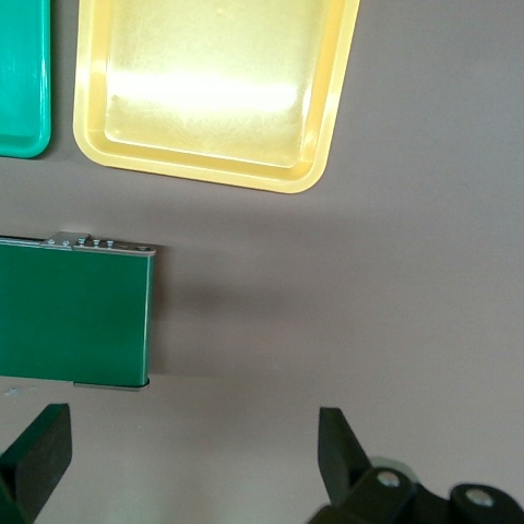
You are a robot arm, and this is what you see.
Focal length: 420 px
What is the lateral distance, with direction, from the gripper tips to the yellow tray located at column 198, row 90? -> left by 17 millimetres
If the end effector travels 200 millimetres straight along where it's pointed, does it stop short of the yellow tray? Return a boolean. -> true
